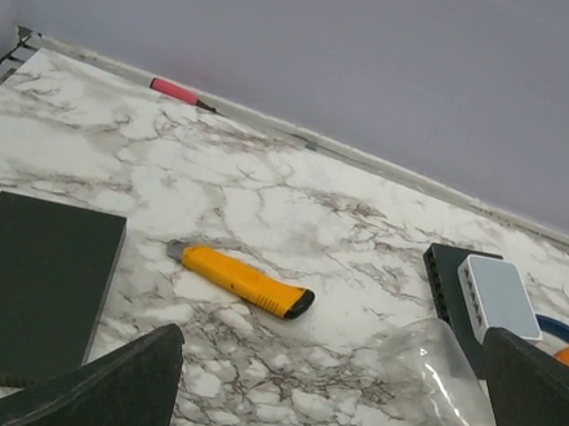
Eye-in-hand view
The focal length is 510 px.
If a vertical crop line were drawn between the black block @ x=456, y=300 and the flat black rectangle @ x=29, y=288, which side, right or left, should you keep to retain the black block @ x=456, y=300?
Right
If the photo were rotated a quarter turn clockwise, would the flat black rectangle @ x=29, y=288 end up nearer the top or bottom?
Top
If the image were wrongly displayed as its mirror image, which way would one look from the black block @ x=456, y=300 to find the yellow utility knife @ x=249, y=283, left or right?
Right
